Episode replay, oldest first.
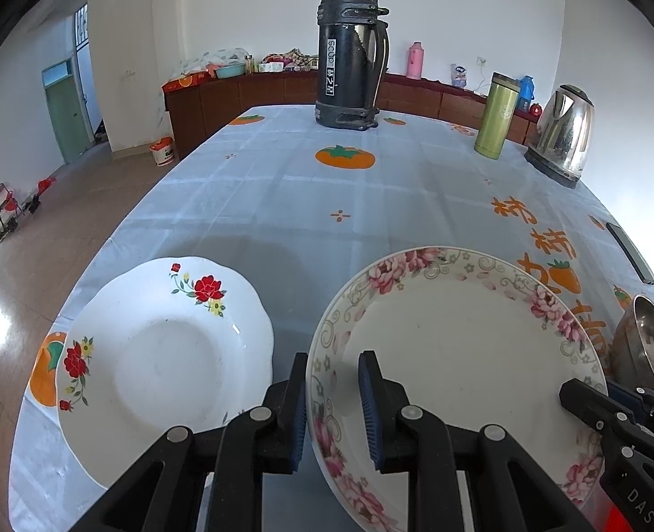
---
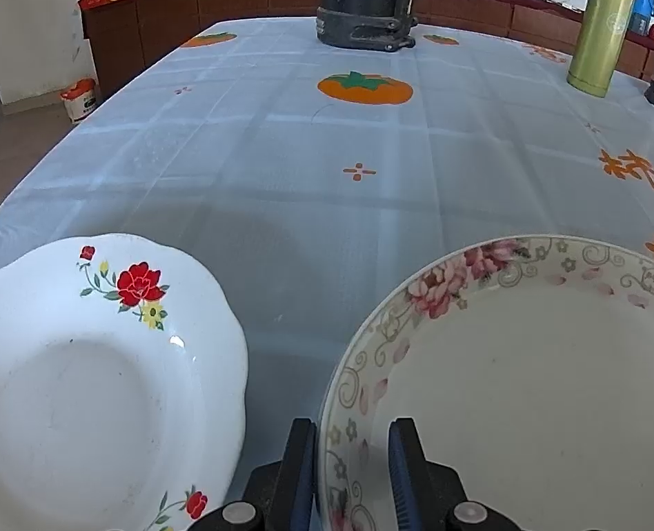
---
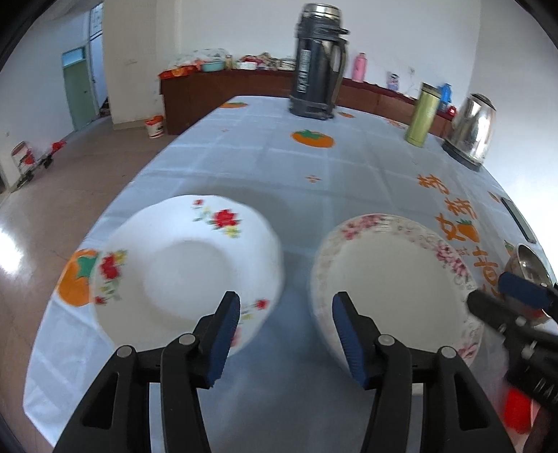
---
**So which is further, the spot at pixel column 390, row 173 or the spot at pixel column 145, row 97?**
spot at pixel column 145, row 97

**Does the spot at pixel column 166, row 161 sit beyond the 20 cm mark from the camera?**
yes

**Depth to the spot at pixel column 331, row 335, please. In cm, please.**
12.9

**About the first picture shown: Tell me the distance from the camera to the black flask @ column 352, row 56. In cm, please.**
39.7

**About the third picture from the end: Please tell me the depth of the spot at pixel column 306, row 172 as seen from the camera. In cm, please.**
35.6

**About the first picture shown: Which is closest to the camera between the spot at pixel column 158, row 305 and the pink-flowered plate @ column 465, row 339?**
pink-flowered plate @ column 465, row 339

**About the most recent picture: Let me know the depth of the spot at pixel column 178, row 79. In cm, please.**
189.5

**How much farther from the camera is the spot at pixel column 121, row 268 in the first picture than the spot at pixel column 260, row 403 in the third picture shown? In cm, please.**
11.2

